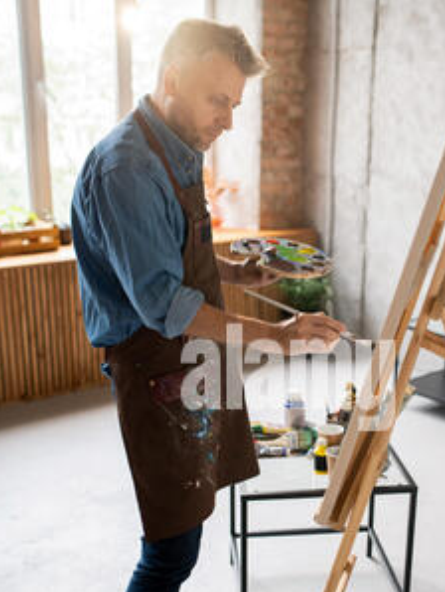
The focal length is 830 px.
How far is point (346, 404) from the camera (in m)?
2.930
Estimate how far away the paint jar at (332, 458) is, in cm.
256.3
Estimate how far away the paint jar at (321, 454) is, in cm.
265.4
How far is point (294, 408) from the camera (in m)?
2.908
